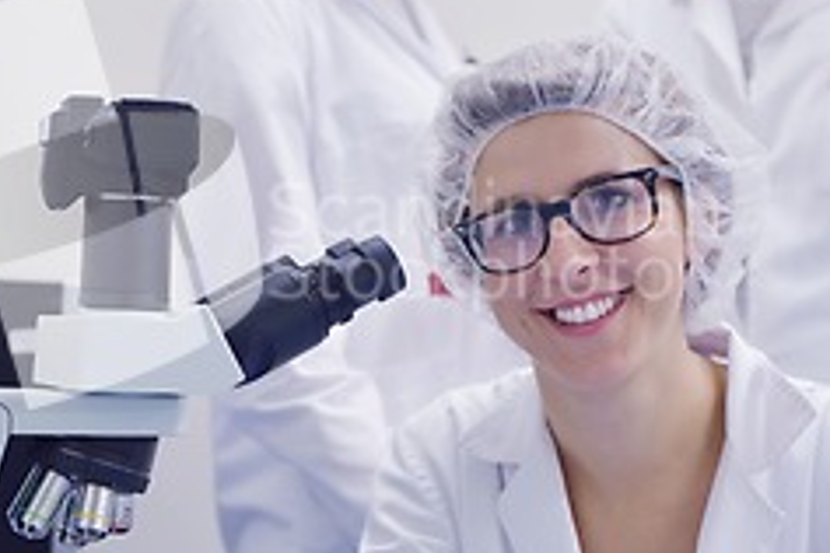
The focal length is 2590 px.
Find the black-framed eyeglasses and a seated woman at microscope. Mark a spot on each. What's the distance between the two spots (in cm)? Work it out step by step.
Black-framed eyeglasses: pixel (579, 211), depth ≈ 169.6 cm
Seated woman at microscope: pixel (656, 495), depth ≈ 173.0 cm
Gap across the image ≈ 19.8 cm
Depth gap = 173.0 - 169.6 = 3.4 cm
Distance = √(gap across the image² + depth gap²) = √(19.8² + 3.4²) = 20.1 cm
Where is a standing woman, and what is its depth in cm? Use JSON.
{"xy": [320, 127], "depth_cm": 208.0}
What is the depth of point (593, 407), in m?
1.725
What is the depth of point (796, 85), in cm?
219.0
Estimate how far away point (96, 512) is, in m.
1.385
